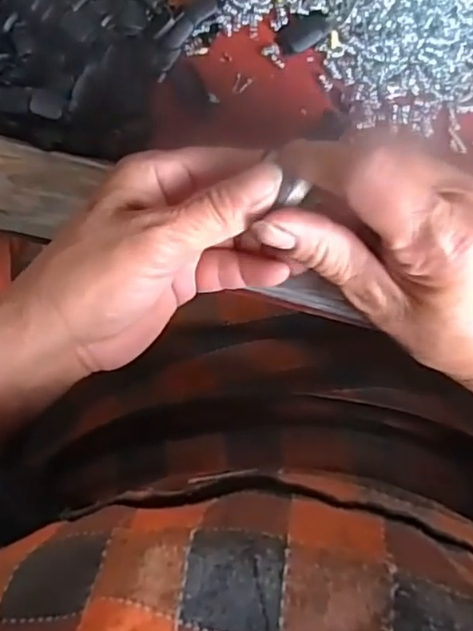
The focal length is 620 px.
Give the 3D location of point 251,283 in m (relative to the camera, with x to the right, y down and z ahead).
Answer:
(0.005, -0.014, 0.251)

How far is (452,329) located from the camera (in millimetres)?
224

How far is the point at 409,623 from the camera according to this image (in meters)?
0.159

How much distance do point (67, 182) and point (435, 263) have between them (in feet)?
0.553

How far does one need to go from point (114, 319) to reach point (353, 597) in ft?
0.365

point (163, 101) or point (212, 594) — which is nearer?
point (212, 594)

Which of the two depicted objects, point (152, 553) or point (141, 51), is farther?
point (141, 51)

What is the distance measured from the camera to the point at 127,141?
288mm

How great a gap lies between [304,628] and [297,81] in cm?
22.7

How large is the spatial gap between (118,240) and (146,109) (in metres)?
0.109

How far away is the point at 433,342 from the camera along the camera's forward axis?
0.230 metres

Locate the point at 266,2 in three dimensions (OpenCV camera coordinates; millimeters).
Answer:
(15, -151, 284)

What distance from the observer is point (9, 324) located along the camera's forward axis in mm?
211

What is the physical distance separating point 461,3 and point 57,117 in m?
0.195

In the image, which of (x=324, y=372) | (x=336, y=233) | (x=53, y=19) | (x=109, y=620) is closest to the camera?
(x=109, y=620)

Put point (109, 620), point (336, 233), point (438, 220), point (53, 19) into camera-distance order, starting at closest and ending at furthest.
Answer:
1. point (109, 620)
2. point (438, 220)
3. point (336, 233)
4. point (53, 19)

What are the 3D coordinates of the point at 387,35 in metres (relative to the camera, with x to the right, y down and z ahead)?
(0.070, -0.131, 0.284)

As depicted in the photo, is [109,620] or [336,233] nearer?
[109,620]

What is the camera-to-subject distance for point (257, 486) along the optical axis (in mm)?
208

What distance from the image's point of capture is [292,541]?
174mm

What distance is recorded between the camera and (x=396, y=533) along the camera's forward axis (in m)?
0.190

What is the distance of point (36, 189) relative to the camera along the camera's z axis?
28.1 centimetres

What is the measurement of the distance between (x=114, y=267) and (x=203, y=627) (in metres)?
0.106
